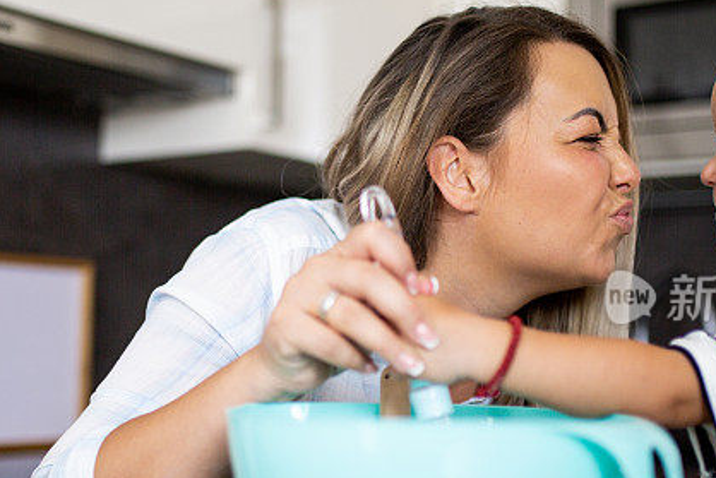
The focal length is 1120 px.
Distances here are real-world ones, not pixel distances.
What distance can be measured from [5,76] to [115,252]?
455 millimetres

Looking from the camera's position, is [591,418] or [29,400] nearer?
[591,418]

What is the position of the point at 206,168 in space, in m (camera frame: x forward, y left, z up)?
(2.34, 0.32, 0.15)

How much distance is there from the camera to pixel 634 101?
2.24m

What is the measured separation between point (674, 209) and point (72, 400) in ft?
4.19

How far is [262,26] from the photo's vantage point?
2.08m

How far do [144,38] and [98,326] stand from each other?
0.67m

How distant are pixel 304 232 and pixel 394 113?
0.20 metres

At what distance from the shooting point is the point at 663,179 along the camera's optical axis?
2.21 m

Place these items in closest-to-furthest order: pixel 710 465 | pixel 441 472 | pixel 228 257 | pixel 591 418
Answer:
1. pixel 441 472
2. pixel 591 418
3. pixel 710 465
4. pixel 228 257

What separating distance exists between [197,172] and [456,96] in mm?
1297

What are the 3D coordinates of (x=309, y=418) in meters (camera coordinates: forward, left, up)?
(0.57, 0.02, -0.09)

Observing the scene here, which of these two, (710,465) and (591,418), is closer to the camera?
(591,418)

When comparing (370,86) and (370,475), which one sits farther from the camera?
(370,86)

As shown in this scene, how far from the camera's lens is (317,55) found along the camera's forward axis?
2174 mm

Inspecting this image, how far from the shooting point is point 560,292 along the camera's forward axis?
1321 mm

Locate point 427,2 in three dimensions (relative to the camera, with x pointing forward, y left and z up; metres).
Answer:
(2.47, -0.15, 0.51)

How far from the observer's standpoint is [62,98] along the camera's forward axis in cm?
214

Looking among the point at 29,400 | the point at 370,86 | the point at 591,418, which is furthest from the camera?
the point at 29,400

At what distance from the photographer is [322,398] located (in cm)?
110

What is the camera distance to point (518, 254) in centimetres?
115

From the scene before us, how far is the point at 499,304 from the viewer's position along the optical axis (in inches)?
48.7
